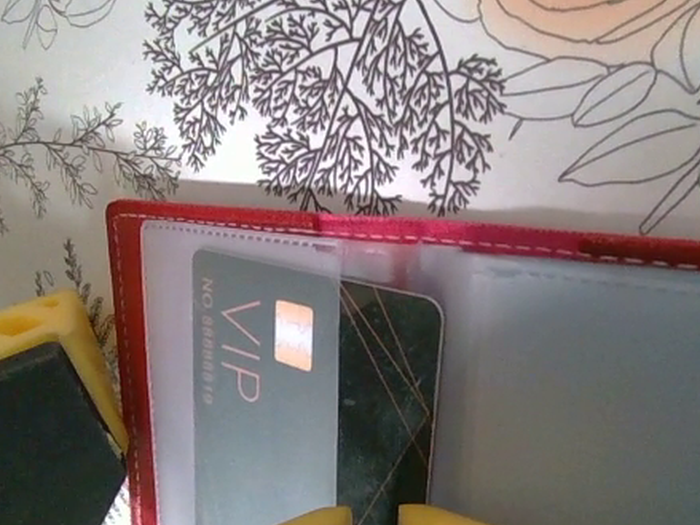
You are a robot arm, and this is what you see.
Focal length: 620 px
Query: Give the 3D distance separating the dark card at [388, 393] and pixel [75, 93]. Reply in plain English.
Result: About 10.6 cm.
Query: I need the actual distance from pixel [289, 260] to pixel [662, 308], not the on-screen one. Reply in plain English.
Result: Somewhere around 6.1 cm.
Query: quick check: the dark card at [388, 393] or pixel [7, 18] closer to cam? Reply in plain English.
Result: Closer: the dark card at [388, 393]
